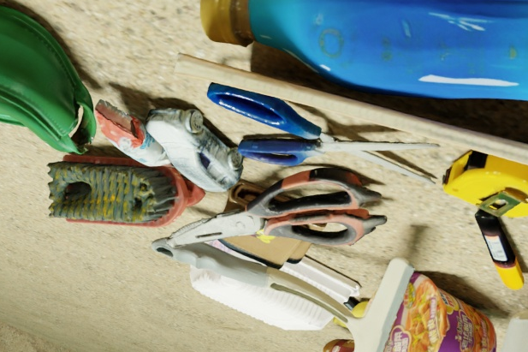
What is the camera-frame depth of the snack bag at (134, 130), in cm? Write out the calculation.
Opposite edges: (95, 104), (169, 165)
Real size across the line of sight ~ 7.3 cm
Apparent size = sqrt((169 - 95)**2 + (165 - 104)**2) = 96 px
Focal length ~ 790 px
Distance from the camera = focal length * real size / apparent size = 790 * 7.3 / 96 = 60.1 cm
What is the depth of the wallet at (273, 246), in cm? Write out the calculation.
Opposite edges: (234, 185), (299, 262)
Real size across the line of sight ~ 9.1 cm
Apparent size = sqrt((299 - 234)**2 + (262 - 185)**2) = 101 px
Distance from the camera = focal length * real size / apparent size = 790 * 9.1 / 101 = 71.2 cm
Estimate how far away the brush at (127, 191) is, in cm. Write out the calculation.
Opposite edges: (49, 185), (205, 195)
Real size across the line of sight ~ 14.0 cm
Apparent size = sqrt((205 - 49)**2 + (195 - 185)**2) = 156 px
Distance from the camera = focal length * real size / apparent size = 790 * 14.0 / 156 = 70.9 cm
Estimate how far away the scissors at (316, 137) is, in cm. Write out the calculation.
Opposite edges: (207, 90), (436, 147)
Real size across the line of sight ~ 15.7 cm
Apparent size = sqrt((436 - 207)**2 + (147 - 90)**2) = 236 px
Distance from the camera = focal length * real size / apparent size = 790 * 15.7 / 236 = 52.6 cm
